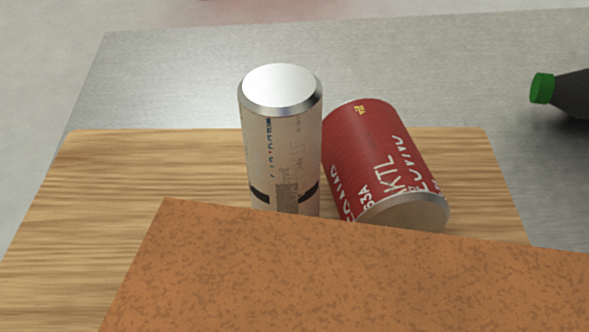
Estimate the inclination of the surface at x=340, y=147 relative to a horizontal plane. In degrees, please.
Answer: 47 degrees
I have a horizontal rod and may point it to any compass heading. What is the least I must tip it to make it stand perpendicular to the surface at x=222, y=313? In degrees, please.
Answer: 90 degrees
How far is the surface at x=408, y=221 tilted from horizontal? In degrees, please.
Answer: 90 degrees
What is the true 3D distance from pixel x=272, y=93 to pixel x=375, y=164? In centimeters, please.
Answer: 9.1 centimetres
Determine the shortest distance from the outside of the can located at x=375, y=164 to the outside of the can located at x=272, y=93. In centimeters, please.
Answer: 0.8 centimetres
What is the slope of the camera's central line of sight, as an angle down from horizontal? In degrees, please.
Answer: 46 degrees
